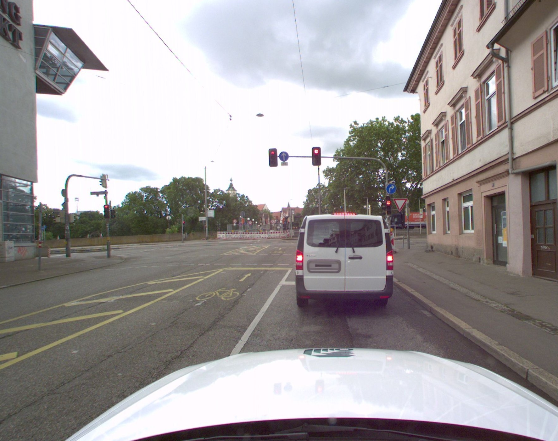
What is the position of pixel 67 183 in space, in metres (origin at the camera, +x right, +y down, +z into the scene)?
(-14.34, -2.43, 23.83)

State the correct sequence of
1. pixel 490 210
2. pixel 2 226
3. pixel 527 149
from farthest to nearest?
pixel 2 226, pixel 490 210, pixel 527 149

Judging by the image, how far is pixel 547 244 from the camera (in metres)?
7.27

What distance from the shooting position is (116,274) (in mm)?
12552

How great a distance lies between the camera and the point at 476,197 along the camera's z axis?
1097 centimetres

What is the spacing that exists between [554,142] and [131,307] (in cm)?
1058

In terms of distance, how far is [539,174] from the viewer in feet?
25.3

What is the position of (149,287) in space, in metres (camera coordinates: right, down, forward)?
(-3.48, 1.85, 9.07)

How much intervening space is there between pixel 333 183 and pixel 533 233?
1424 inches

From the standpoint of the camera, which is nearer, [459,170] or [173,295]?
[173,295]

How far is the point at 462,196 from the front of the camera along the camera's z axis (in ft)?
42.1

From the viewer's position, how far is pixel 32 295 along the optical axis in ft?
29.1

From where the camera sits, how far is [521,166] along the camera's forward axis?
8.03 m

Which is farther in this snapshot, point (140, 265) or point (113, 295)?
point (140, 265)

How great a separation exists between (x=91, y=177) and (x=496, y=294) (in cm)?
2922

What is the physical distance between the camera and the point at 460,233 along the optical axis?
503 inches

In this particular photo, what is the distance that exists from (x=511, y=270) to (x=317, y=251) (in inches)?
285

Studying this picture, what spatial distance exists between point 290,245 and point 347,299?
20473mm

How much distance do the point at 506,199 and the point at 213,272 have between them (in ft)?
33.8

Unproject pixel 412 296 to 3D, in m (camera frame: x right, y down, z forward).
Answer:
(3.09, 1.71, 6.53)

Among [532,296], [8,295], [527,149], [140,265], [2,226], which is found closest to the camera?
[532,296]

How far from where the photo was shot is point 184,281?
981 cm

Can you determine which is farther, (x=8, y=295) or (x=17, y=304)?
(x=8, y=295)
